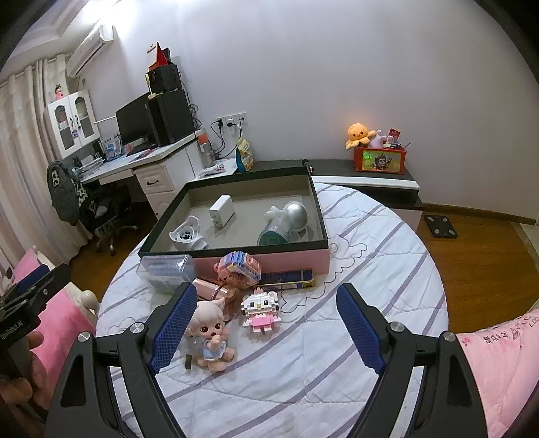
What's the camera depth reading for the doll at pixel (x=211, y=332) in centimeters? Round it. approximately 19 cm
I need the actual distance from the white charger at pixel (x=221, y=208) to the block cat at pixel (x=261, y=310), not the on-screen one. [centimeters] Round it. approximately 21 cm
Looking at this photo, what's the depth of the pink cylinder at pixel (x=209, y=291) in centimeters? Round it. approximately 23 cm
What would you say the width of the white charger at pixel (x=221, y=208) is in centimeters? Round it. approximately 6 cm
